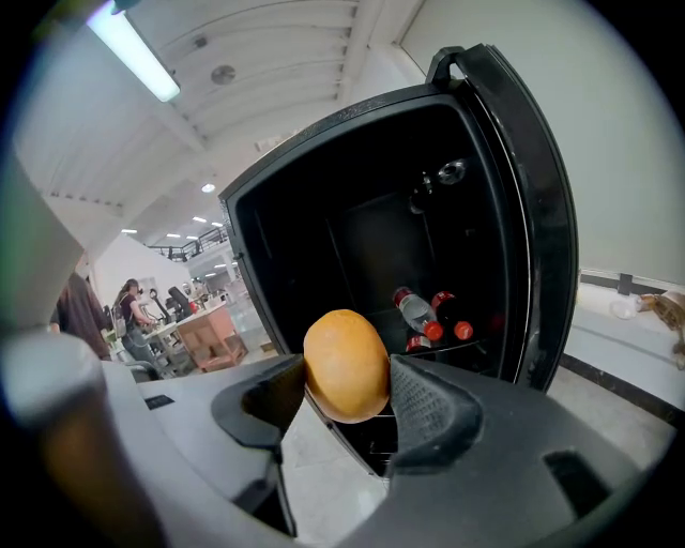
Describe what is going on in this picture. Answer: A gripper holds a rounded, yellow-orange object in front of an open black cabinet that looks like a small fridge. Inside are a few bottles, some with red caps. A person stands near some desks in the background on the left.
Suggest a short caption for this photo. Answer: Gripper holding a yellow-orange object by an open fridge
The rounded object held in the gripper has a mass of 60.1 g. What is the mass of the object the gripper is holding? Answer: The object in the gripper has a mass of 60.1 g.
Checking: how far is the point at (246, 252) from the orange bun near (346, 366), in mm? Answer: 233 millimetres
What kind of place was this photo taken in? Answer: It was taken indoors, in a large, bright room with a white ceiling and strip lights.
